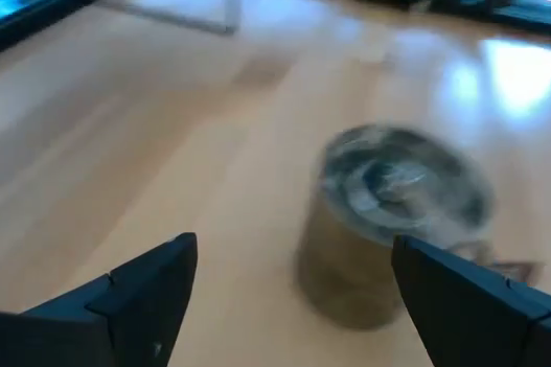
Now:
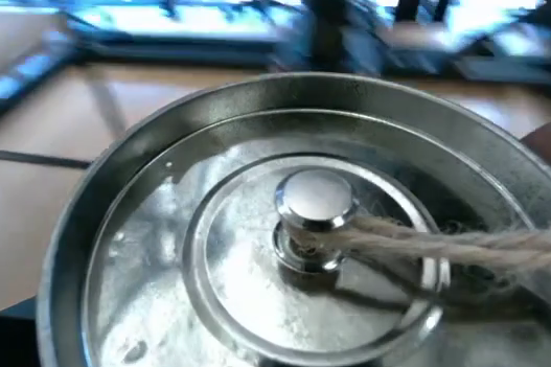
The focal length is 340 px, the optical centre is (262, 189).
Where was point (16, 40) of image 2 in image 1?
out of view
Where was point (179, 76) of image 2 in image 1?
out of view
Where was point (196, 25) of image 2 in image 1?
out of view
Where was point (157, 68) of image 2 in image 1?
out of view
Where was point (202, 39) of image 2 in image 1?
out of view
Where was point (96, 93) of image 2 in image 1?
out of view
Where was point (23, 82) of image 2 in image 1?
out of view
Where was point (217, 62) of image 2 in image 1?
out of view
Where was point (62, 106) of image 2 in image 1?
out of view
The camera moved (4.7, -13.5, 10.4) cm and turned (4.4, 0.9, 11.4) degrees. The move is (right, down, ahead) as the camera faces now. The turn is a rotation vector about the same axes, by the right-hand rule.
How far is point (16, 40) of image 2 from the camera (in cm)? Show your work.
In image 1: out of view, so can't triangulate
Depth ≈ 19.4 cm
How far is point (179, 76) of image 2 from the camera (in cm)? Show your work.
In image 1: out of view, so can't triangulate
Depth ≈ 45.2 cm
